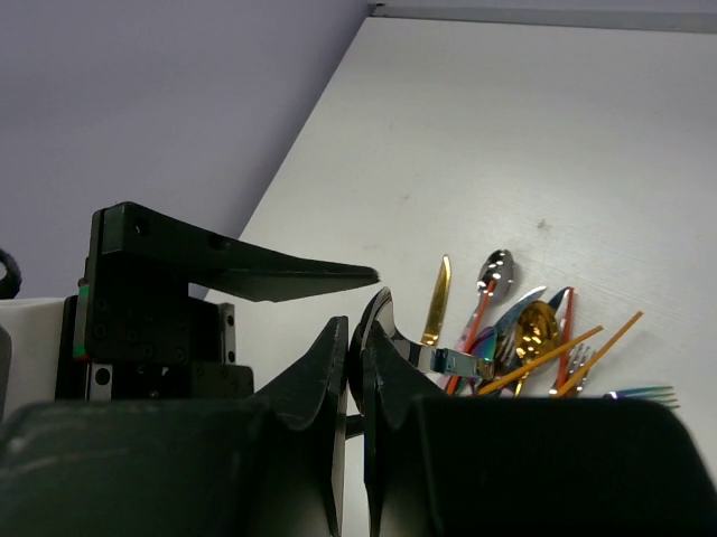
I want the one farther from the camera, the point at (260, 227) or the point at (478, 264). -> The point at (260, 227)
How long would a straight line from the point at (156, 482) to the point at (478, 264) be, in cm? -> Roughly 52.2 cm
How far from the point at (62, 170) is the point at (185, 102), in cm? -> Roughly 20.2 cm
If you measured straight from the point at (301, 26) to the point at (260, 227) with a ruler, what would you get, in cm? -> Roughly 35.7 cm
